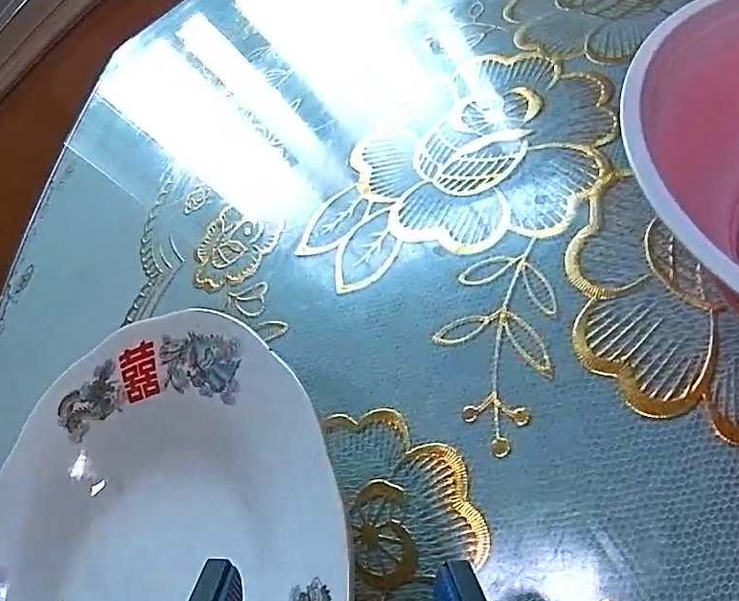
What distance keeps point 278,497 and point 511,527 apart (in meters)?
0.063

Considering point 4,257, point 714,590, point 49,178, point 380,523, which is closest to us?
point 714,590

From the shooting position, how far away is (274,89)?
13.39 inches

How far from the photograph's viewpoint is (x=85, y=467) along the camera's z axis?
0.695ft

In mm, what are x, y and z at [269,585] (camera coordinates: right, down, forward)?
(-27, 78, 146)

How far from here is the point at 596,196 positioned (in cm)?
18.3

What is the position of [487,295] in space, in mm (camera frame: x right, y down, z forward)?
(37, -2, 185)

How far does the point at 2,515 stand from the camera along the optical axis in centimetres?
20.9

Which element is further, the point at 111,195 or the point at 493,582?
the point at 111,195

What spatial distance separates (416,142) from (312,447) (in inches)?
5.94

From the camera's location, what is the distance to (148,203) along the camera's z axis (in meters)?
0.352

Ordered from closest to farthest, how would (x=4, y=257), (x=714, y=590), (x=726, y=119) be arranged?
1. (x=714, y=590)
2. (x=726, y=119)
3. (x=4, y=257)

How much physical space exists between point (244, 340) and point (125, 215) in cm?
24.1

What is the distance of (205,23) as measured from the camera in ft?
1.663

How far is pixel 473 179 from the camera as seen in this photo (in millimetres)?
214

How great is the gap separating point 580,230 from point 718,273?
91mm

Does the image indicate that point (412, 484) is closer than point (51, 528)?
Yes

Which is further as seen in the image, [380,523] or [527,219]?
[527,219]

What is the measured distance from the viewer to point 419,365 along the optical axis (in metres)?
0.184

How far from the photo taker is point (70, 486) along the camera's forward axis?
0.212m

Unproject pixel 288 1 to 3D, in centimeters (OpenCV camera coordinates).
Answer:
(-5.9, -24.0, 42.1)

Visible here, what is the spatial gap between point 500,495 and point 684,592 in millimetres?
56

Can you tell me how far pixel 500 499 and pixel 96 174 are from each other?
424 millimetres
